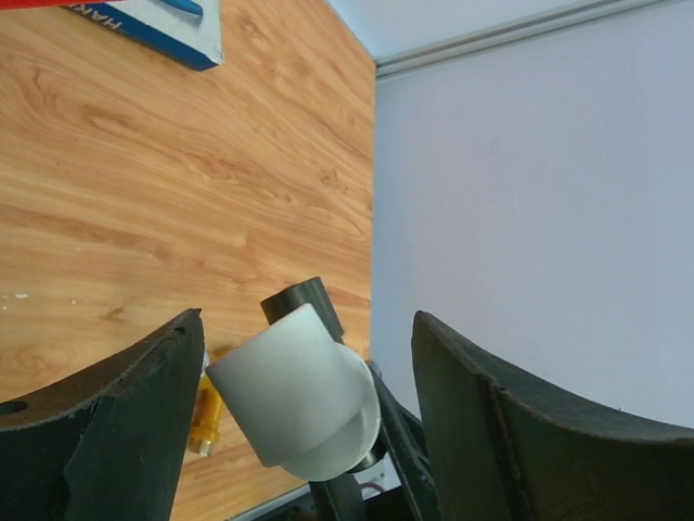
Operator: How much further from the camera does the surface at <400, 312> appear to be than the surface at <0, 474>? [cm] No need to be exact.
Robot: 81 centimeters.
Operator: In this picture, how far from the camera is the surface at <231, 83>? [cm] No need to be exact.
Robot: 51 centimeters.
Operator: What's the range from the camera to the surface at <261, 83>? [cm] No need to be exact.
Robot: 57 centimeters.
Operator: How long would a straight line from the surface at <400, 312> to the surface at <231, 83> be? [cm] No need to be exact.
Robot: 50 centimeters.
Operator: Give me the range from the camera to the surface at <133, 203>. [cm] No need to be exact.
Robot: 39 centimeters.
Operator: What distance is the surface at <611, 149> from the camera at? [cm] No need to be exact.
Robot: 75 centimeters.
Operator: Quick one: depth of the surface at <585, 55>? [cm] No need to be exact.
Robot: 79 centimeters.
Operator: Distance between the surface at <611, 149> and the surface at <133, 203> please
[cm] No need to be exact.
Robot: 70 centimeters.
